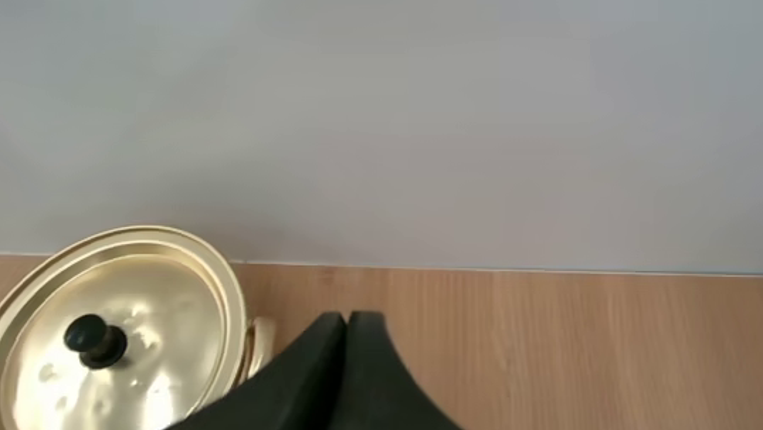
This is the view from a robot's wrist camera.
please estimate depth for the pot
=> 340 millimetres
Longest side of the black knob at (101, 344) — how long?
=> 34 millimetres
